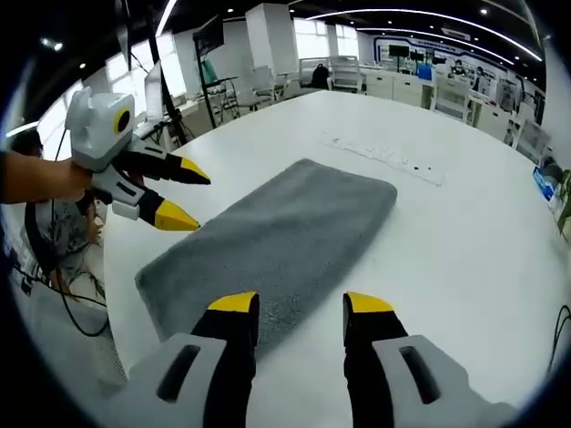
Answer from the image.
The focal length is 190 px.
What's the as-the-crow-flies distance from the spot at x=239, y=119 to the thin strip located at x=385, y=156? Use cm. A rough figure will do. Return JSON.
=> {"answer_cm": 59}
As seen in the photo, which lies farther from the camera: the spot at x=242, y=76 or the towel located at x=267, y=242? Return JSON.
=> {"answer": "spot at x=242, y=76"}
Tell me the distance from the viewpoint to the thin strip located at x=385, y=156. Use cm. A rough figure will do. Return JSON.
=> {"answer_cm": 35}
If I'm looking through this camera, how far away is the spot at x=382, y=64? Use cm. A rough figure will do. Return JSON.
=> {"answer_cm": 406}
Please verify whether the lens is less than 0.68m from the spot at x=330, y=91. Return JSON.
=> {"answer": false}
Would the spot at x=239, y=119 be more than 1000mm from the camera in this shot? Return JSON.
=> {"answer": false}
